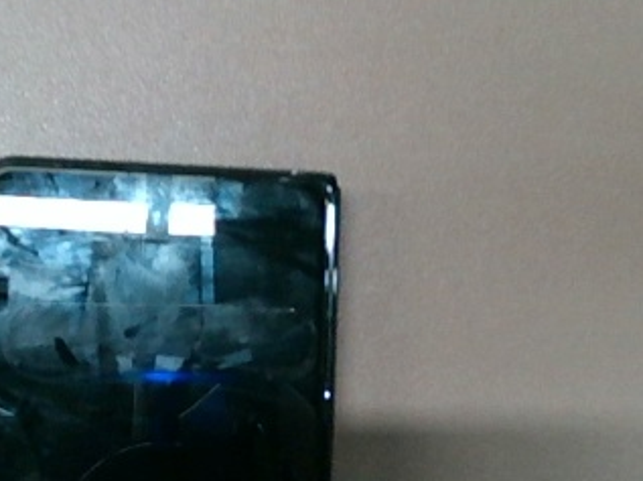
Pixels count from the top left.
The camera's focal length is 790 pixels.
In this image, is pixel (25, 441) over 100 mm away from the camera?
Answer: Yes.
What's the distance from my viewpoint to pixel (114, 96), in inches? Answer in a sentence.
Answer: The depth of pixel (114, 96) is 6.3 in.
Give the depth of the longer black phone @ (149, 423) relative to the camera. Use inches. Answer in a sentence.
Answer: Relative to the camera, the longer black phone @ (149, 423) sits at a depth of 5.6 in.
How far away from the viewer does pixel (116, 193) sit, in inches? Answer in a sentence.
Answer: The camera is separated from pixel (116, 193) by 5.8 in.
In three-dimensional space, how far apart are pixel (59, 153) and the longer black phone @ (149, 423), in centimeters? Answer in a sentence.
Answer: A straight line from pixel (59, 153) to the longer black phone @ (149, 423) would be 5.8 cm long.
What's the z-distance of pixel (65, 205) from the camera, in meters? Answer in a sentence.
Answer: Measured from the camera, pixel (65, 205) is 0.146 m away.
